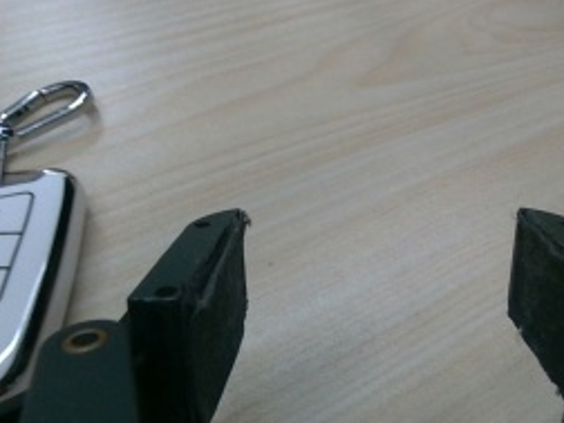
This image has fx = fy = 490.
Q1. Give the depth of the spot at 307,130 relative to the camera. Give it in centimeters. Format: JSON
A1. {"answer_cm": 18.0}

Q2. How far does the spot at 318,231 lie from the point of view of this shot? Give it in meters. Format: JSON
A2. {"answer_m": 0.155}

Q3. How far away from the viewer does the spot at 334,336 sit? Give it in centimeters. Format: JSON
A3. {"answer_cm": 13.5}

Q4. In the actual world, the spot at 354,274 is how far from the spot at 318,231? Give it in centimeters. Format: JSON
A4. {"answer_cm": 1.8}

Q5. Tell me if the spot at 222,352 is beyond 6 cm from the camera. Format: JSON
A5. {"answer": true}

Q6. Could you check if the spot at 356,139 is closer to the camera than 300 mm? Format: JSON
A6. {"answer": true}

